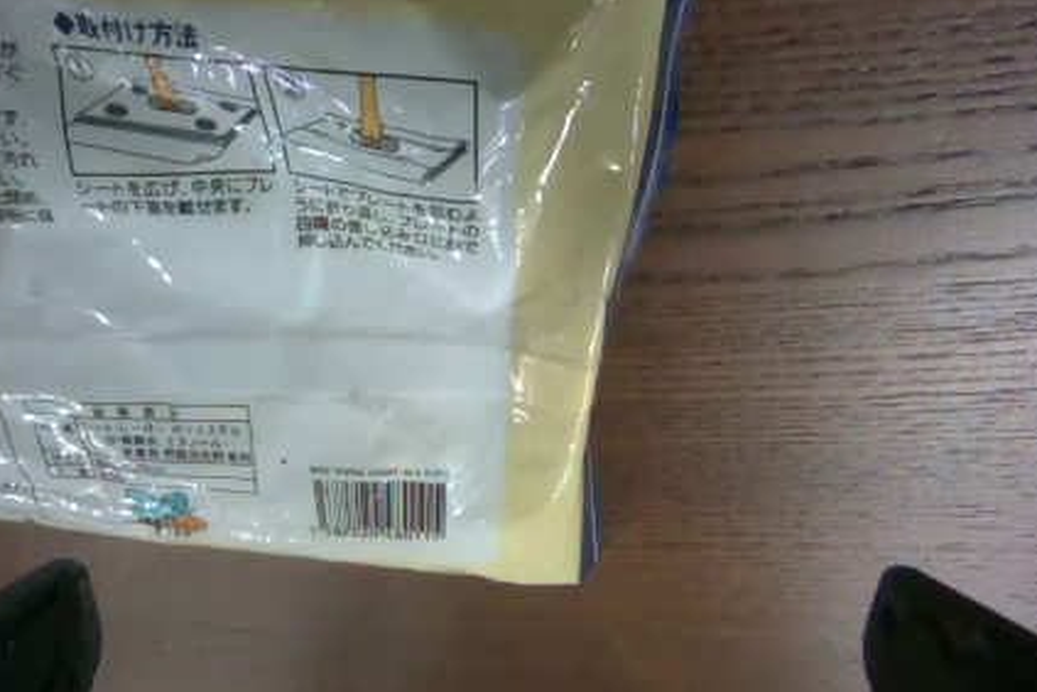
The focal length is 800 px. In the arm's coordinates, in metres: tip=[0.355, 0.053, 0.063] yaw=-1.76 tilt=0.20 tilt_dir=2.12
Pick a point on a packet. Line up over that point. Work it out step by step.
Packet: pixel (177, 204)
Spot straight below the gripper: (518, 385)
Error right in the image ~ -0.053 m
Error up in the image ~ 0.030 m
Image right, in the arm's axes = (cos(yaw), sin(yaw)) = (cos(-1.76), sin(-1.76)) = (-0.188, -0.982)
Image up, in the arm's axes = (-sin(yaw), cos(yaw)) = (0.982, -0.188)
Move = error right * image right + error up * image up = -0.053 * (-0.188, -0.982) + 0.030 * (0.982, -0.188) = (0.039, 0.046) m
Target = tip + move = (0.355, 0.053) + (0.039, 0.046) = (0.394, 0.099) m
Length of the move = sqrt(0.039**2 + 0.046**2) = 0.060 m
Lined up already (within 0.02 m)? 0.060 >= 0.02, so no
